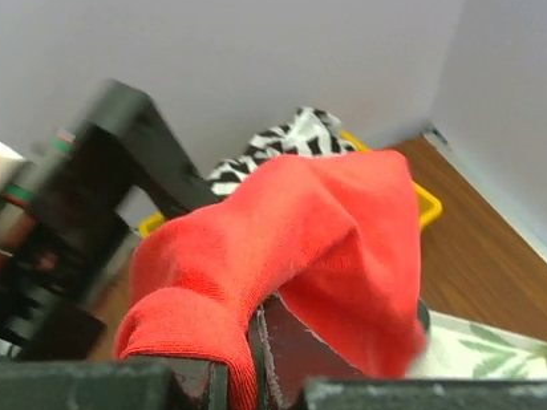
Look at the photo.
From the surface at 100,205, how far is the surface at 416,110? 33.1 inches.
please estimate depth for the surface at 416,110 38.0 inches.
In three-dimensional space, how far apart are the surface at 72,303 and the surface at 420,404? 8.4 inches.
